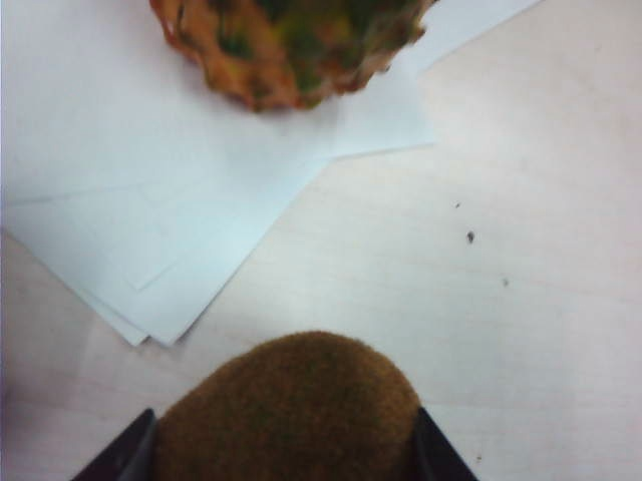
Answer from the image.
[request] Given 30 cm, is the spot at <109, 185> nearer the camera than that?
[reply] yes
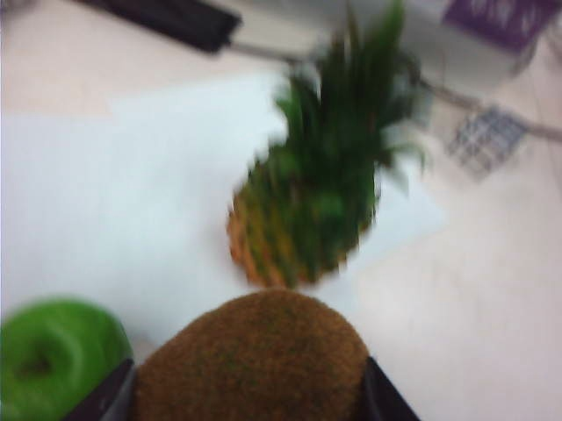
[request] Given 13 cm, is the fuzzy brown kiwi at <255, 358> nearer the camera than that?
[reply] yes
